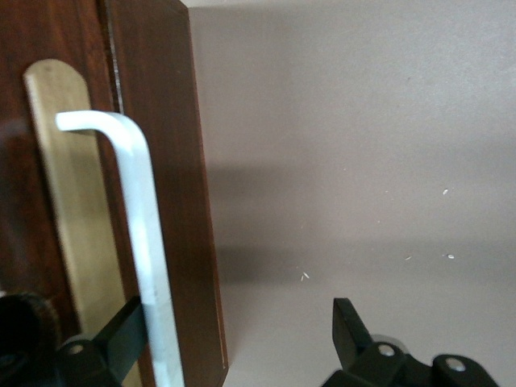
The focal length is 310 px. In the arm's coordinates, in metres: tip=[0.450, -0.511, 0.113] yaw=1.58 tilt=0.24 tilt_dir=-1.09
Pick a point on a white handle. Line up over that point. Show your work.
White handle: at (141, 243)
Going straight down, the gripper lands at: (279, 237)
Offset right in the picture ≈ -0.031 m
Offset up in the picture ≈ 0.051 m
Picture right, in the arm's axes = (cos(yaw), sin(yaw)) = (cos(1.58), sin(1.58)) = (-0.009, 1.000)
Picture up, in the arm's axes = (-sin(yaw), cos(yaw)) = (-1.000, -0.009)
Move = offset right * picture right + offset up * picture up = -0.031 * (-0.009, 1.000) + 0.051 * (-1.000, -0.009) = (-0.051, -0.031) m
Goal = tip + move = (0.450, -0.511) + (-0.051, -0.031) = (0.399, -0.542) m
Length of the move = sqrt((-0.051)^2 + (-0.031)^2) = 0.060 m
Lined up before moving (within 0.02 m)? 0.060 >= 0.02, so no
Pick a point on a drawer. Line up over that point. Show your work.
Drawer: at (68, 202)
Going straight down, the gripper lands at: (279, 237)
Offset right in the picture ≈ -0.060 m
Offset up in the picture ≈ 0.068 m
Picture right, in the arm's axes = (cos(yaw), sin(yaw)) = (cos(1.58), sin(1.58)) = (-0.009, 1.000)
Picture up, in the arm's axes = (-sin(yaw), cos(yaw)) = (-1.000, -0.009)
Move = offset right * picture right + offset up * picture up = -0.060 * (-0.009, 1.000) + 0.068 * (-1.000, -0.009) = (-0.067, -0.061) m
Goal = tip + move = (0.450, -0.511) + (-0.067, -0.061) = (0.383, -0.572) m
Length of the move = sqrt((-0.067)^2 + (-0.061)^2) = 0.091 m
Lined up before moving (within 0.02 m)? 0.091 >= 0.02, so no
